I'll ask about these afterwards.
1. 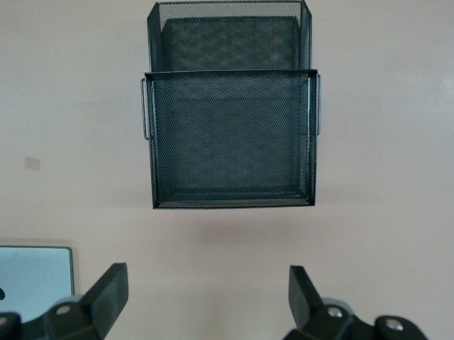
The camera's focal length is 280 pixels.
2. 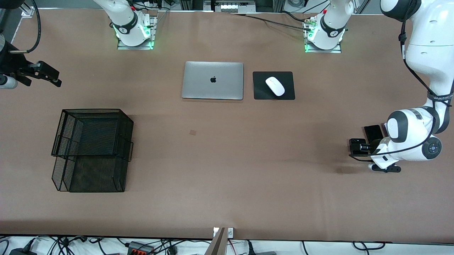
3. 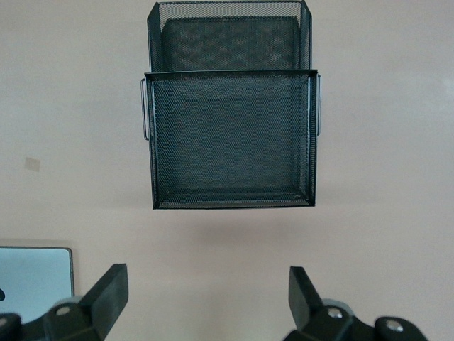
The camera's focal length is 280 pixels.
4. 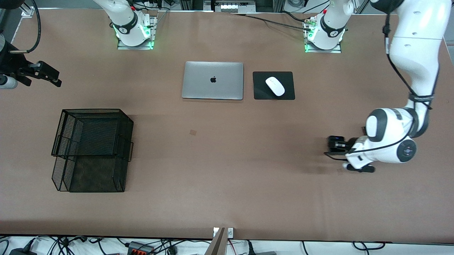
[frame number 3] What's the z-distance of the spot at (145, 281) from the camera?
0.590 meters
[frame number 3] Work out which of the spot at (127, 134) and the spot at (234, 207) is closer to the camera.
the spot at (234, 207)
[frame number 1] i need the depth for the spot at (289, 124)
0.542 meters
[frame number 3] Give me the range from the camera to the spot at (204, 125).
0.522 meters
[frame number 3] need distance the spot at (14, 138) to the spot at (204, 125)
0.391 meters
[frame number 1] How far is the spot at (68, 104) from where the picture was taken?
0.542 meters
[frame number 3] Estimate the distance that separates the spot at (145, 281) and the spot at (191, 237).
0.143 meters
